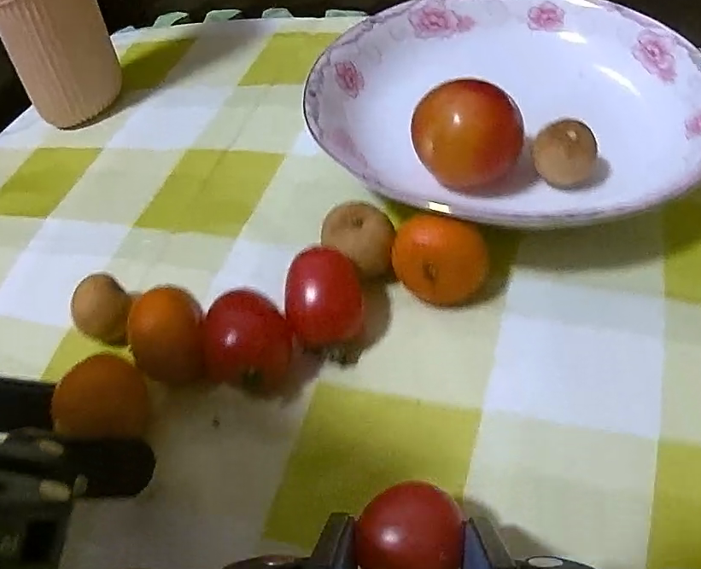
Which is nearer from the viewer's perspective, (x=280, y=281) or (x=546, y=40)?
(x=280, y=281)

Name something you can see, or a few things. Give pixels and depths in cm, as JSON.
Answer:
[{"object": "cherry tomato", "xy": [411, 538], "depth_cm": 13.0}, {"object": "plate", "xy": [699, 167], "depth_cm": 21.1}]

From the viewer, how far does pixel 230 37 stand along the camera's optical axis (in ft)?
1.286

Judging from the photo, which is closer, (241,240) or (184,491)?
(184,491)

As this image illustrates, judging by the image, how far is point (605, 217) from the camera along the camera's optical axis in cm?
20.0

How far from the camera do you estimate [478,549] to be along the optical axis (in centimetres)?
11.3

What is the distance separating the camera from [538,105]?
288 mm

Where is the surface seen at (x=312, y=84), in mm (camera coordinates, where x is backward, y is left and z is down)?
(-276, 18, -90)

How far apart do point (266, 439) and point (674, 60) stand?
0.824ft

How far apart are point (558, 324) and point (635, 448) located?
53 millimetres

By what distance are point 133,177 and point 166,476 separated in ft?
0.555

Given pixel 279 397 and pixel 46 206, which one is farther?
pixel 46 206

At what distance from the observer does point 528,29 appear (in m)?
0.315

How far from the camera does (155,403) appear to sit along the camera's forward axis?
0.721ft

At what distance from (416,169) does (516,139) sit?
48 millimetres

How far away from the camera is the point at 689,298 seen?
0.210 meters

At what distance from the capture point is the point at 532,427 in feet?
0.627

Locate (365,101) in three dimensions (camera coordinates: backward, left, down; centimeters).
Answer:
(-29.4, -0.6, -8.8)
